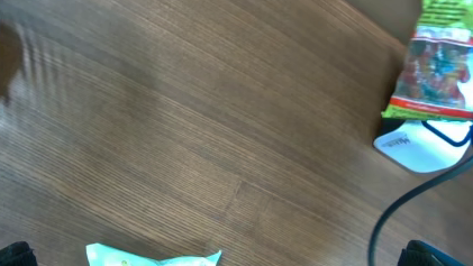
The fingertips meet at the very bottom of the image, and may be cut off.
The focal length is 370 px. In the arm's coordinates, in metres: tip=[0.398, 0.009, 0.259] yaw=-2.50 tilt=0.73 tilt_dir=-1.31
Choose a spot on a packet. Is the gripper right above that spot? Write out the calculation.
Packet: pixel (472, 9)
Spot straight below the gripper: (127, 222)
Gap right in the image ≈ 0.281 m
Gap up in the image ≈ 0.194 m
Image right, in the arm's axes = (cos(yaw), sin(yaw)) = (cos(-2.50), sin(-2.50)) = (-0.801, -0.598)
Image up, in the arm's axes = (-sin(yaw), cos(yaw)) = (0.598, -0.801)
Move = gap right × image right + gap up × image up = 0.281 × (-0.801, -0.598) + 0.194 × (0.598, -0.801) = (-0.109, -0.323) m
Target = tip + move = (0.398, 0.009) + (-0.109, -0.323) = (0.289, -0.314) m
Length of the move = √((-0.109)² + (-0.323)²) = 0.341 m
Lined up (within 0.02 m)? 0.341 ≥ 0.02, so no
